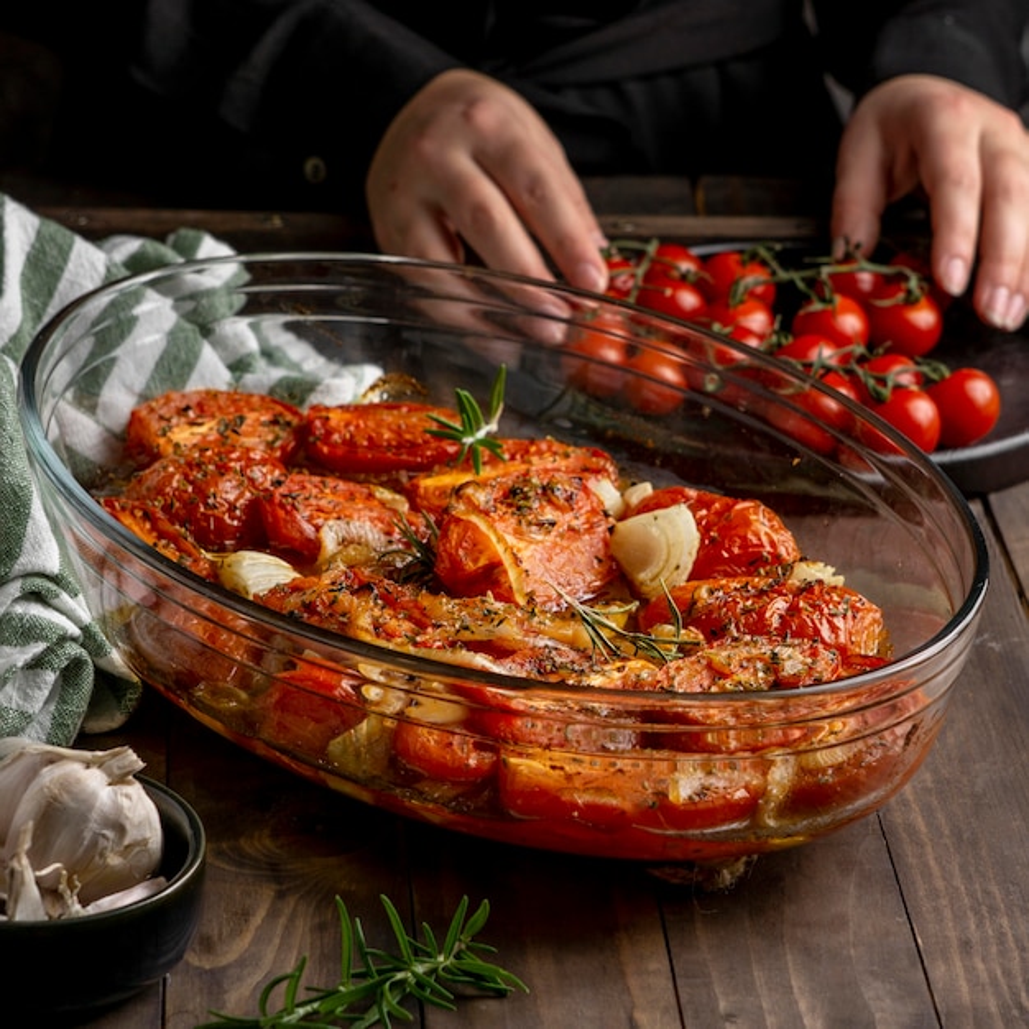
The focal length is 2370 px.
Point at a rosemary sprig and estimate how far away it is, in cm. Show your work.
Pixel: (630, 638)
Edge pixels: (561, 594), (696, 645)
Span in pixels = √((696 - 561)² + (645 - 594)²) = 144 px
Actual span ≈ 4.1 cm
Distance = focal length × actual span / span in pixels = 2370 × 4.1 / 144 = 67.5 cm
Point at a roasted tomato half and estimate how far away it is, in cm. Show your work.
Pixel: (211, 424)
Edge pixels: (125, 429), (301, 419)
Span in pixels = √((301 - 125)² + (429 - 419)²) = 176 px
Actual span ≈ 5.8 cm
Distance = focal length × actual span / span in pixels = 2370 × 5.8 / 176 = 78.1 cm
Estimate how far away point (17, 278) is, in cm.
82.1
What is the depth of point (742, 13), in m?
1.144
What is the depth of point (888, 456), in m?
0.758
